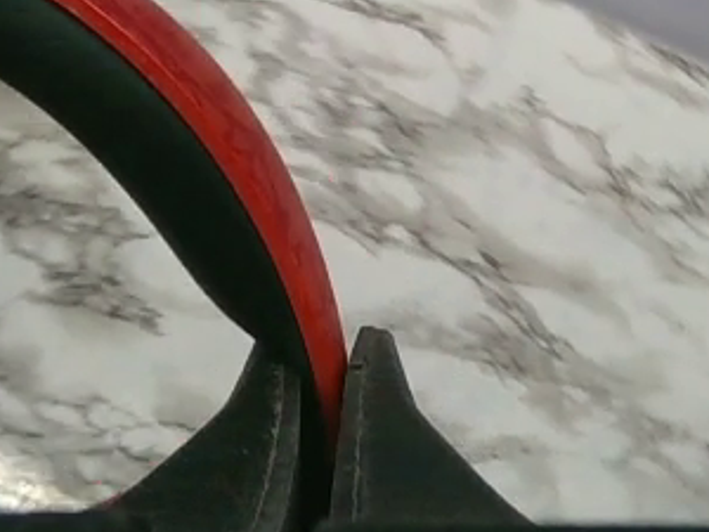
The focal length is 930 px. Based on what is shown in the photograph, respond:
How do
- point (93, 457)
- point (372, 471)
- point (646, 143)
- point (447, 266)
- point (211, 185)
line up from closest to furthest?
1. point (372, 471)
2. point (211, 185)
3. point (93, 457)
4. point (447, 266)
5. point (646, 143)

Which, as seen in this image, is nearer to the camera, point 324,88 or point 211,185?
point 211,185

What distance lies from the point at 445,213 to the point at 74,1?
423 millimetres

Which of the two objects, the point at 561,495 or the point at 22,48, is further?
the point at 561,495

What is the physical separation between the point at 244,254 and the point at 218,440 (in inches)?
1.02

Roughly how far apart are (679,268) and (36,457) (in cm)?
34.8

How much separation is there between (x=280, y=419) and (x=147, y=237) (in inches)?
16.13

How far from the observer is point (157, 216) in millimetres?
113

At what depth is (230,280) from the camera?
116 millimetres

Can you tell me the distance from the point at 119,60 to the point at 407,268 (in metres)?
0.401

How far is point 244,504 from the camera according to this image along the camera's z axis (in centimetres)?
8.0

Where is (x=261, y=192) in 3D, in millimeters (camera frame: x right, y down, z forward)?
(-11, -9, 114)

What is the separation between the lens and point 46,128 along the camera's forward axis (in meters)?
0.525

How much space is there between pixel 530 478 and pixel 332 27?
0.297 meters

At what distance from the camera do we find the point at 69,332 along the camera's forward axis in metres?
0.471

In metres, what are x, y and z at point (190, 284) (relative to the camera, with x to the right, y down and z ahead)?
(-0.086, 0.010, 0.487)

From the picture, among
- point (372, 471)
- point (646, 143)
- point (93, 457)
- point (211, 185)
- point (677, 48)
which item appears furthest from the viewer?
point (677, 48)

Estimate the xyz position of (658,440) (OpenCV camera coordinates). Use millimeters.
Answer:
(152, 87, 464)

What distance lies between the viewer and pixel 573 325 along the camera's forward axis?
0.491 m

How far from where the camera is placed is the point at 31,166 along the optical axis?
514 millimetres

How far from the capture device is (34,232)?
495 millimetres

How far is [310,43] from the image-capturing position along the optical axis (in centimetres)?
56.7

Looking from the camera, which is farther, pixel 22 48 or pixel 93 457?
pixel 93 457
